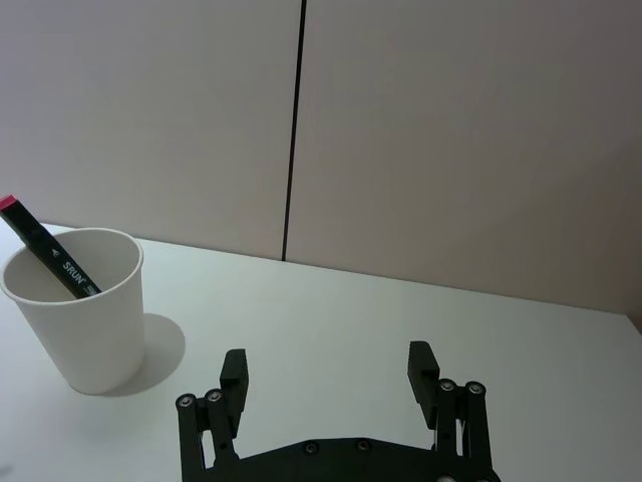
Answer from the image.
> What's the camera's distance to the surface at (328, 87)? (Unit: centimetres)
36 cm
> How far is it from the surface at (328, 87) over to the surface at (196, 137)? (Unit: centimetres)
15 cm
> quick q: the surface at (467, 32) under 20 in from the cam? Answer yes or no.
yes
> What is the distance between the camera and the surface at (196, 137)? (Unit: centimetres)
41 cm
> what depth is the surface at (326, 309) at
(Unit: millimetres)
430 mm
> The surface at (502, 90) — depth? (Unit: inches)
14 in
